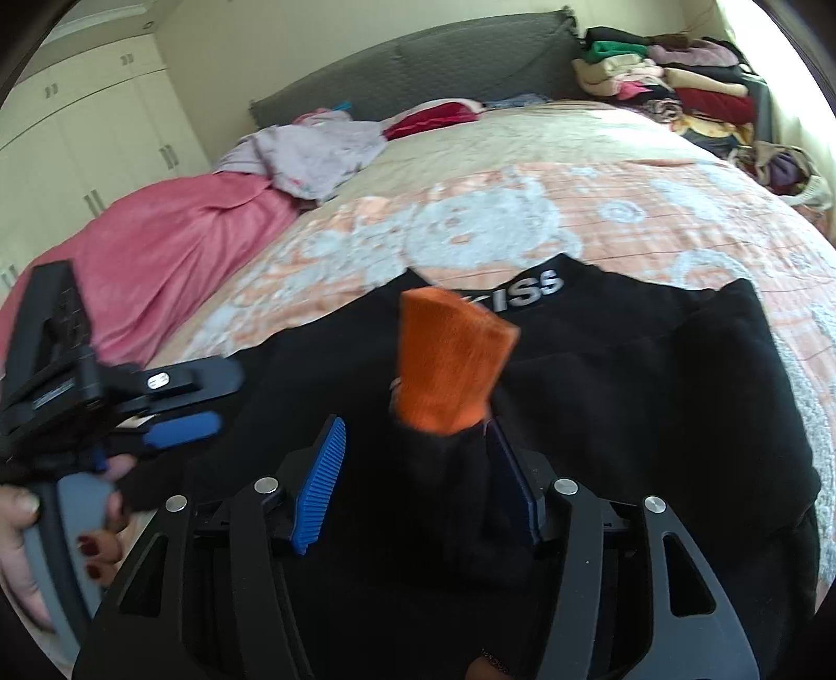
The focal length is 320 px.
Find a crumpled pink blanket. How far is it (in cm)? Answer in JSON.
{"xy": [173, 262], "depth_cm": 44.3}
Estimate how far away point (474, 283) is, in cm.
27.2
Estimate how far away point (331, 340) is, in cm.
25.0
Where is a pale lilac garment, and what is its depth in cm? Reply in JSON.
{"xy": [314, 152], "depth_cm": 80.6}
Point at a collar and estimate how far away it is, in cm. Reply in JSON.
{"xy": [528, 285], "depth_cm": 21.5}
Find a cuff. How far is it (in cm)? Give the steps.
Pixel: (450, 361)
Edge pixels: (417, 431), (466, 300)
Apparent size = sqrt((466 - 417)^2 + (431 - 300)^2) = 140 px
Real size: about 6.2 cm
Distance from the camera = focal length * real size / apparent size = 320 * 6.2 / 140 = 14.2 cm
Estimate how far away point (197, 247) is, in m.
0.487
